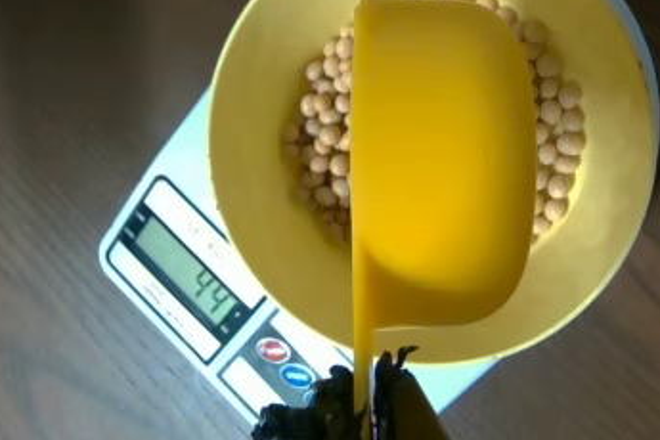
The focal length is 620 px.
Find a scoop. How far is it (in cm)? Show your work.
Position in the image: (440, 240)
Edges: (358, 201), (532, 201)
Size in the image = 532 - 358 = 174 px
True size ≈ 2.9 cm
Distance from the camera = focal length * true size / size in the image = 620 * 2.9 / 174 = 10.3 cm
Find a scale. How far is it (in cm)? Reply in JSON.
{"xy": [169, 257], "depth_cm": 26.4}
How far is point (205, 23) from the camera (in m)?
0.262
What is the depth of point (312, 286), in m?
0.189
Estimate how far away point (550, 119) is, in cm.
18.7
